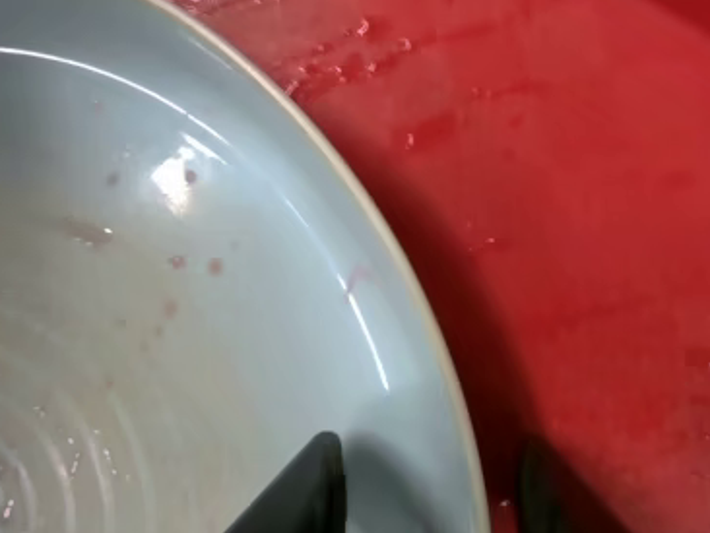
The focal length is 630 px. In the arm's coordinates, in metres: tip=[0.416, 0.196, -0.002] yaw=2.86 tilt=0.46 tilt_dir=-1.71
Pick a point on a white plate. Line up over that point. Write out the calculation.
White plate: at (94, 378)
Going straight down, the gripper lands at: (429, 463)
Offset right in the picture ≈ -0.055 m
Offset up in the picture ≈ 0.010 m
Picture right, in the arm's axes = (cos(yaw), sin(yaw)) = (cos(2.86), sin(2.86)) = (-0.961, 0.278)
Picture up, in the arm's axes = (-sin(yaw), cos(yaw)) = (-0.278, -0.961)
Move = offset right × picture right + offset up × picture up = -0.055 × (-0.961, 0.278) + 0.010 × (-0.278, -0.961) = (0.050, -0.025) m
Goal = tip + move = (0.416, 0.196) + (0.050, -0.025) = (0.466, 0.171) m
Length of the move = √(0.050² + (-0.025)²) = 0.056 m
Lined up to begin with (within 0.02 m)? 0.056 ≥ 0.02, so no
